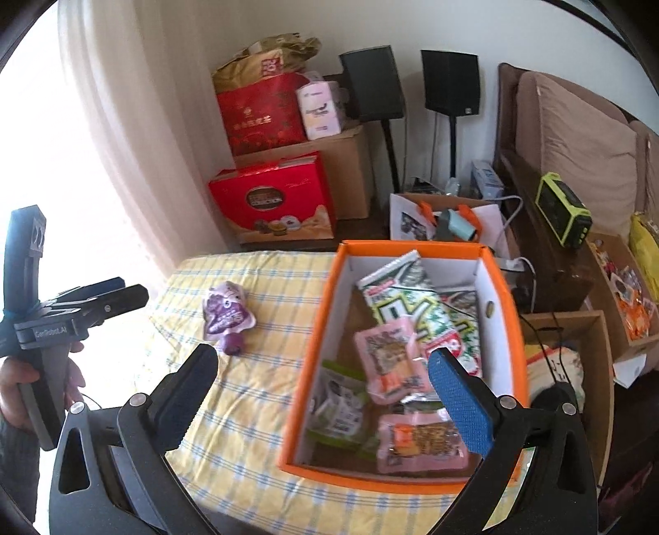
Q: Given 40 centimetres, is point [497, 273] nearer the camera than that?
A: Yes
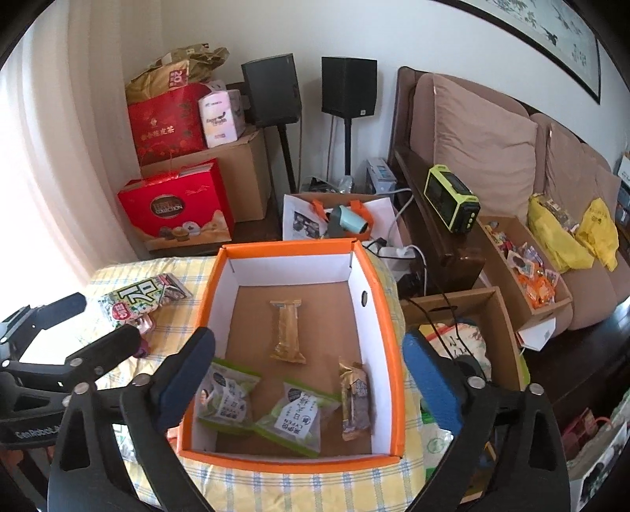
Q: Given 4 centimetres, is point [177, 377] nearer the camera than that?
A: No
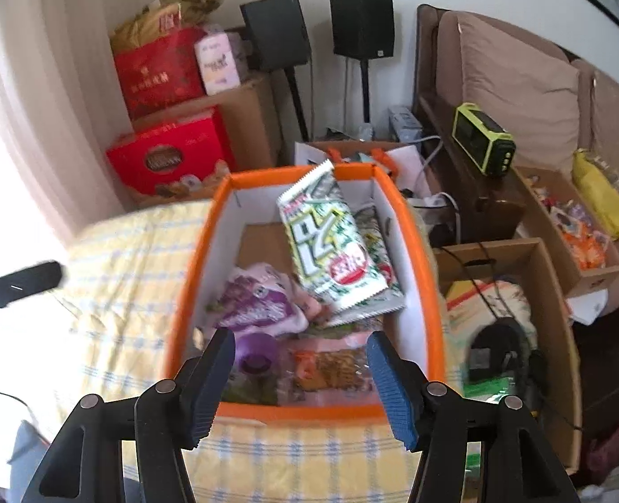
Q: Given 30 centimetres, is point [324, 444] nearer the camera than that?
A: Yes
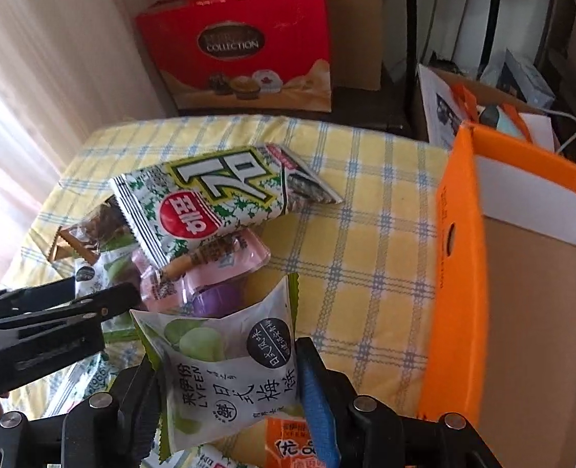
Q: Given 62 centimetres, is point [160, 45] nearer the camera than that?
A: Yes
